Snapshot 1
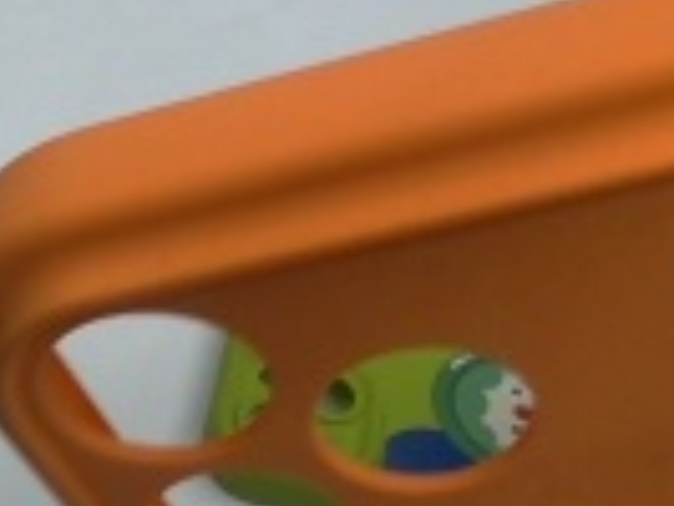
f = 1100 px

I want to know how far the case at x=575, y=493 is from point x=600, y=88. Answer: 1.6 inches
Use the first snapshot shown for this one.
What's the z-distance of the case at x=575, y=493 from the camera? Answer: 3.7 inches
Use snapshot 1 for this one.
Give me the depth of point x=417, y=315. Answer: 3.1 inches
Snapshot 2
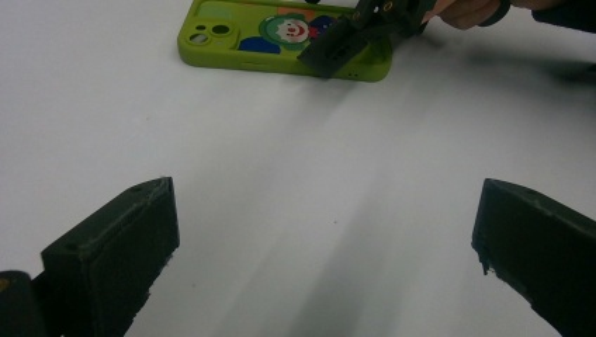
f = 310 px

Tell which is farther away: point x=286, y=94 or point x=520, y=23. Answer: Point x=520, y=23
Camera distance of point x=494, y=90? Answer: 9.0 inches
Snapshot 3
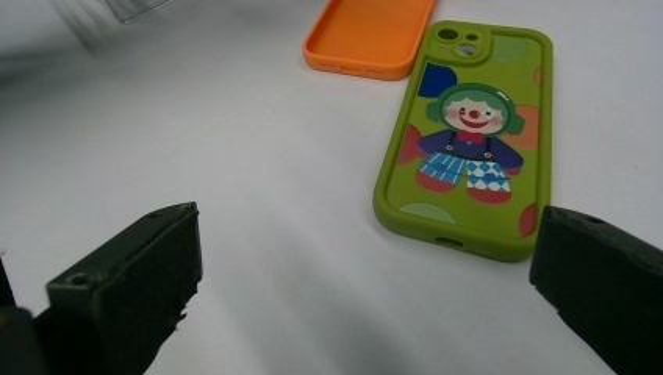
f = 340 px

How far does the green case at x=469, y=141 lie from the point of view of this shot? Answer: 6.7 inches
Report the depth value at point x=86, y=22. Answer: 11.8 inches
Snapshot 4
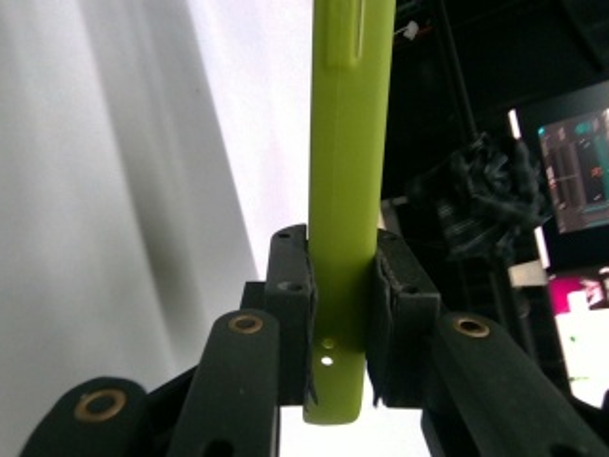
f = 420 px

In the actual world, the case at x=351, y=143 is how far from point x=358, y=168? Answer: 0.2 inches
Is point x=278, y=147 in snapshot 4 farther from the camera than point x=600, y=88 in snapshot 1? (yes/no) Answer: Yes
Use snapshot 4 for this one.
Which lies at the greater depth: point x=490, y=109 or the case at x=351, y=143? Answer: Point x=490, y=109
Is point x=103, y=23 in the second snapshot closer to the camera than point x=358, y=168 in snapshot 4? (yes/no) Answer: No
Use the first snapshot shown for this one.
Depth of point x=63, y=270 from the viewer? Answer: 3.0 inches
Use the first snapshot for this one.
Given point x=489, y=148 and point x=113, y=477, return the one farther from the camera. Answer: Point x=113, y=477
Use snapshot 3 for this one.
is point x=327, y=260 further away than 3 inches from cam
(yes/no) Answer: Yes
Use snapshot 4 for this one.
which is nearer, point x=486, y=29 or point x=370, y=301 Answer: Point x=370, y=301
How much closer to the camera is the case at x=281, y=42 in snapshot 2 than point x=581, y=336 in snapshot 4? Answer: 58.4 inches
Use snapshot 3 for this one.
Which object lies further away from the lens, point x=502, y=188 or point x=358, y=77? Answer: Point x=358, y=77
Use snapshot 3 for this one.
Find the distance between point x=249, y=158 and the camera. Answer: 7.7 inches
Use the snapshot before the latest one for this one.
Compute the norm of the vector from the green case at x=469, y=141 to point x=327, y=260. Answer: 3.6 inches
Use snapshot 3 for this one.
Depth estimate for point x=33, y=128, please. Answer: 9.2 inches
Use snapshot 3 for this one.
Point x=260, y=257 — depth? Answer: 6.4 inches
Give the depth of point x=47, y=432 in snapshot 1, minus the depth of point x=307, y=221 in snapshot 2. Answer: -2.7 inches
